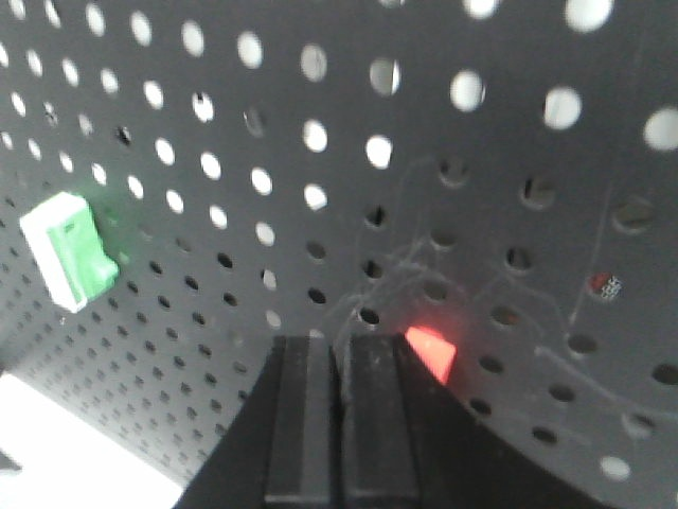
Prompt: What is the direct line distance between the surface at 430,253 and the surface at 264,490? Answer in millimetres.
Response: 66 mm

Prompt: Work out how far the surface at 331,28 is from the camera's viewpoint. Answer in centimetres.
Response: 10.5 cm

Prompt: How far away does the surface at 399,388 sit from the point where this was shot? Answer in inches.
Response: 3.7 in

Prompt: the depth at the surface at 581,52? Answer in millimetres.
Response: 85 mm

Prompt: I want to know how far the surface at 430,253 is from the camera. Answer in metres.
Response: 0.120 m

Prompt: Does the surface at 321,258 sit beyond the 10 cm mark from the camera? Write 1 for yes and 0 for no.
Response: 1

